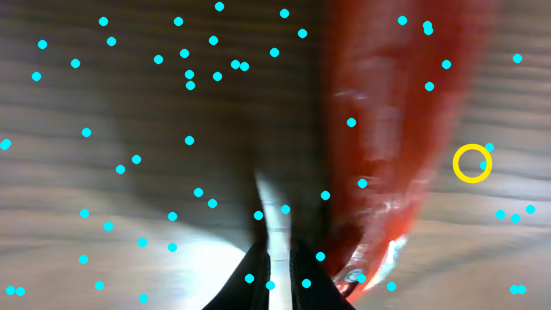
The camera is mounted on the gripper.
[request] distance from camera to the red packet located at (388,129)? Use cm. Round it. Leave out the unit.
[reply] 7
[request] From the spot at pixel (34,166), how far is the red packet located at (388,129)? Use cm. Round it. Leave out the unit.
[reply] 9
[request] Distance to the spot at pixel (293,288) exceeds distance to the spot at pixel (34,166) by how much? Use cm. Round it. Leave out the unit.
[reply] 3
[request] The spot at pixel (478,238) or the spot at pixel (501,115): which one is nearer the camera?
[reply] spot at pixel (501,115)
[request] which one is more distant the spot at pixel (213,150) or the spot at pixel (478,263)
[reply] spot at pixel (478,263)
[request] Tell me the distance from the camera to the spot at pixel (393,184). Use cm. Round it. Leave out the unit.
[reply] 8
